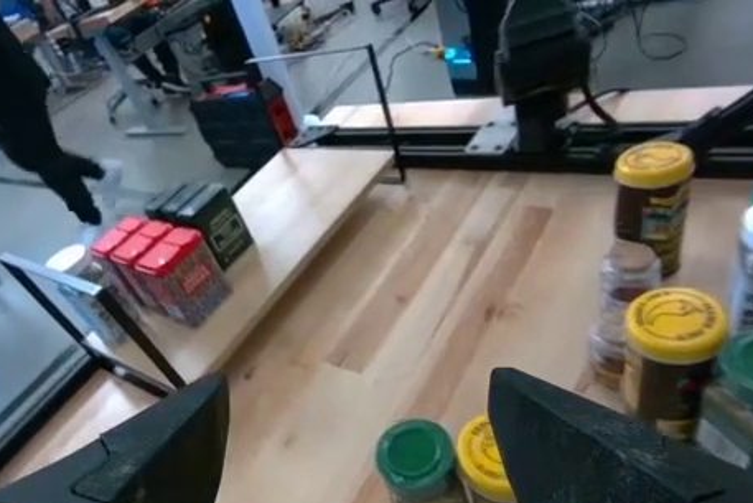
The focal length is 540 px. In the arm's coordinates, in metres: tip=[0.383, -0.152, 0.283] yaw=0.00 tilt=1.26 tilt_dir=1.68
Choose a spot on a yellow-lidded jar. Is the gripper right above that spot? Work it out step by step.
Yellow-lidded jar: at (674, 315)
Where the gripper would land: below the picture
Offset right in the picture ~ 0.155 m
Offset up in the picture ~ 0.155 m
Picture right, in the arm's axes = (cos(yaw), sin(yaw)) = (cos(0.00), sin(0.00)) = (1.000, 0.000)
Picture up, in the arm's axes = (-sin(yaw), cos(yaw)) = (0.000, 1.000)
Move = offset right * picture right + offset up * picture up = 0.155 * (1.000, 0.000) + 0.155 * (0.000, 1.000) = (0.155, 0.155) m
Target = tip + move = (0.383, -0.152) + (0.155, 0.155) = (0.538, 0.003) m
Length of the move = sqrt(0.155**2 + 0.155**2) = 0.219 m
Lined up (within 0.02 m)? 0.219 >= 0.02, so no
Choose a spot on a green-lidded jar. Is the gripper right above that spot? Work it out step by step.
Green-lidded jar: at (416, 446)
Where the gripper would land: below the picture
Offset right in the picture ~ -0.002 m
Offset up in the picture ~ 0.110 m
Picture right, in the arm's axes = (cos(yaw), sin(yaw)) = (cos(0.00), sin(0.00)) = (1.000, 0.000)
Picture up, in the arm's axes = (-sin(yaw), cos(yaw)) = (0.000, 1.000)
Move = offset right * picture right + offset up * picture up = -0.002 * (1.000, 0.000) + 0.110 * (0.000, 1.000) = (-0.002, 0.110) m
Target = tip + move = (0.383, -0.152) + (-0.002, 0.110) = (0.381, -0.042) m
Length of the move = sqrt((-0.002)**2 + 0.110**2) = 0.110 m
Lined up (within 0.02 m)? 0.110 >= 0.02, so no
